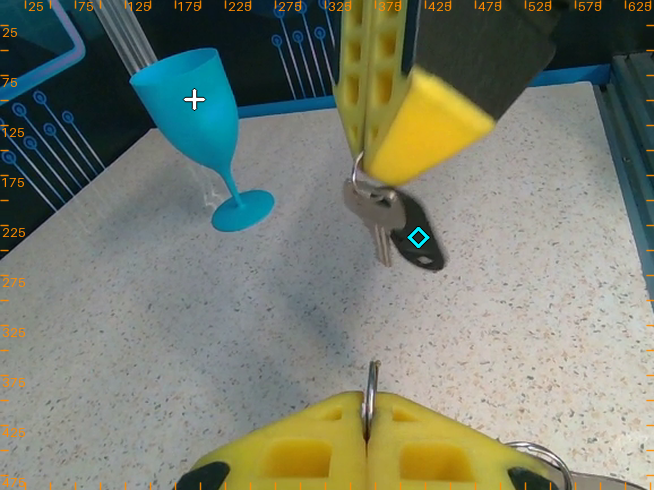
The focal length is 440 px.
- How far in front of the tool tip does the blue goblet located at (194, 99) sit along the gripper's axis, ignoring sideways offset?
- About 33.3cm
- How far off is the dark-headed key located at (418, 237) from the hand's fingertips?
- About 7.8cm
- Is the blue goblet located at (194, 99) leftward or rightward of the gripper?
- Left
